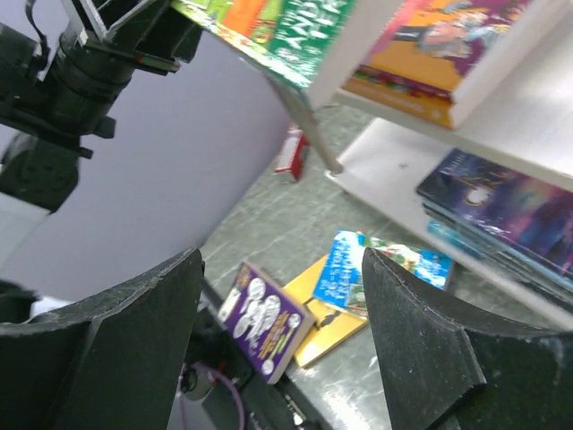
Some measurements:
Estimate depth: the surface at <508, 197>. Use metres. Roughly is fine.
0.38 m.

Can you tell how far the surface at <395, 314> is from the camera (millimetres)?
99 mm.

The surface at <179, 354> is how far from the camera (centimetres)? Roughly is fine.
12 cm.

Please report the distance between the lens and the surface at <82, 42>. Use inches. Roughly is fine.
10 in.

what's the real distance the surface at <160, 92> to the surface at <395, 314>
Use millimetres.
727 mm.

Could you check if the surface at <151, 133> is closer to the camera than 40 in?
Yes.

